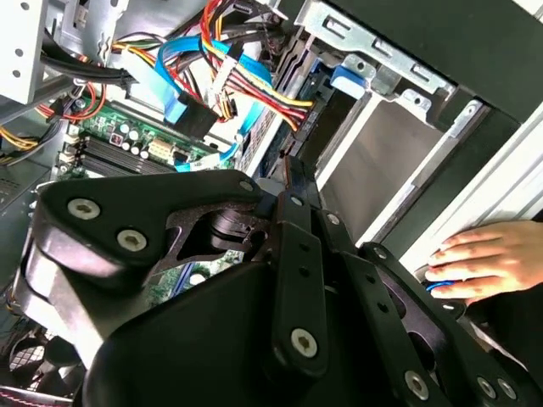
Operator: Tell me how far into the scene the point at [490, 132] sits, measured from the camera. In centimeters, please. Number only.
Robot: 16.5
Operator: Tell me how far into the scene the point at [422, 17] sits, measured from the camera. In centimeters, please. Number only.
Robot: 13.9
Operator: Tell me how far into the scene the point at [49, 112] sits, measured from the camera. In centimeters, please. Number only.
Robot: 26.7
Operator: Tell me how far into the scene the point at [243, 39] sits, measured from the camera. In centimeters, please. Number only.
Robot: 22.9
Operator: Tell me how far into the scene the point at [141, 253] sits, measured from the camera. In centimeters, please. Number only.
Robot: 6.9
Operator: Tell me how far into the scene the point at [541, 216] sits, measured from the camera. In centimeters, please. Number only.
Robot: 42.2
